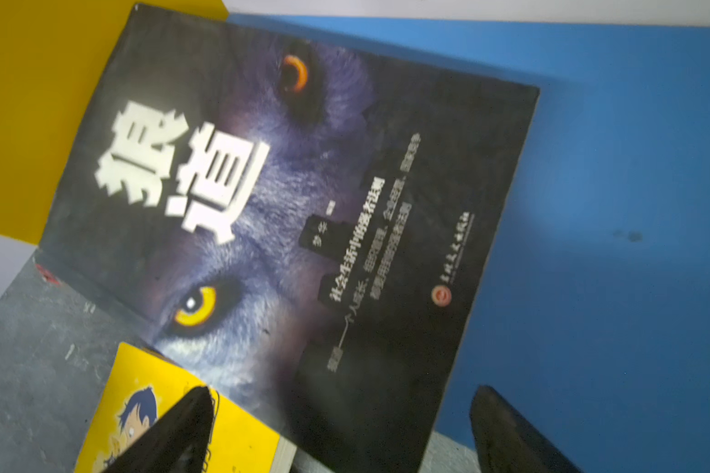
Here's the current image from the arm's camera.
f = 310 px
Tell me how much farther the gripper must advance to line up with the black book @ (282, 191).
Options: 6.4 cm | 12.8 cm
6.4 cm
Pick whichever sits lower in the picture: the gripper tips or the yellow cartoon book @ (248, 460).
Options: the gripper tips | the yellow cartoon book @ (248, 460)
the yellow cartoon book @ (248, 460)
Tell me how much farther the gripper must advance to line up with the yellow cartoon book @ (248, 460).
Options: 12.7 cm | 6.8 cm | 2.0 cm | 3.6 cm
6.8 cm
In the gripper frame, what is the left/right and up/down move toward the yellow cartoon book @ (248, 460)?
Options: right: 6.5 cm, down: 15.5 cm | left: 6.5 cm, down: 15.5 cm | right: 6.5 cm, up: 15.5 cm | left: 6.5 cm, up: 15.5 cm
left: 6.5 cm, down: 15.5 cm
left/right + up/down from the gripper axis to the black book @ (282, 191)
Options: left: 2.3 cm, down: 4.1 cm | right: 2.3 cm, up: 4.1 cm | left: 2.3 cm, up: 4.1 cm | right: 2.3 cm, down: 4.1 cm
left: 2.3 cm, up: 4.1 cm
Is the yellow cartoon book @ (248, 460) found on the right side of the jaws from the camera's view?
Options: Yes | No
No
